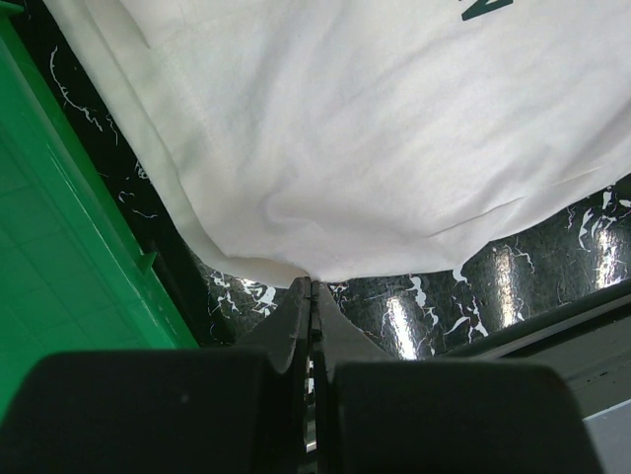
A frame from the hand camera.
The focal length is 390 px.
Relative to the camera, the point at (75, 101) sits at a depth of 7 inches.
The point at (462, 234) is at a depth of 10 inches.
The picture puts the point at (547, 235) at a depth of 11 inches.
The distance between the lens and the point at (27, 360) is 9 inches.
Measured from the camera, the point at (179, 119) is 8 inches away.
